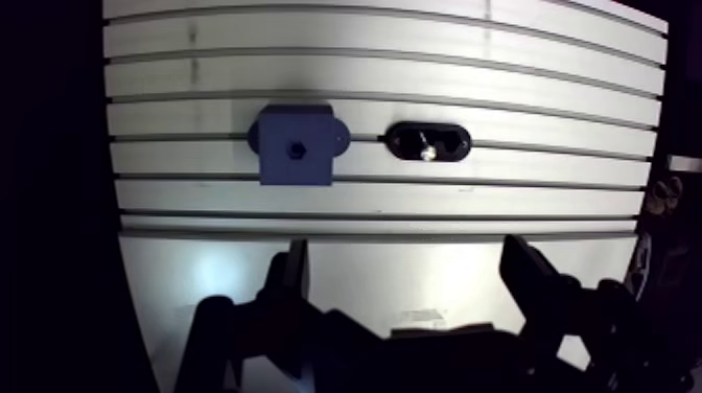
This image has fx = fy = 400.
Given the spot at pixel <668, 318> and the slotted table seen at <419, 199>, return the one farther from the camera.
spot at pixel <668, 318>
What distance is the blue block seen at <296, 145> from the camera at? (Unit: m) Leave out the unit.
0.405
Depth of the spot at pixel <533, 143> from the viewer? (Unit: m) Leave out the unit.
0.481
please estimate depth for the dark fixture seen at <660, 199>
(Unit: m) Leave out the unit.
1.530
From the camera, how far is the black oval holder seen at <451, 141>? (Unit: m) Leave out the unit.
0.442
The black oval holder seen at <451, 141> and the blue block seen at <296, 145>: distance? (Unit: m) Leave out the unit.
0.177
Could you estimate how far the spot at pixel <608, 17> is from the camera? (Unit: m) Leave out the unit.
0.419
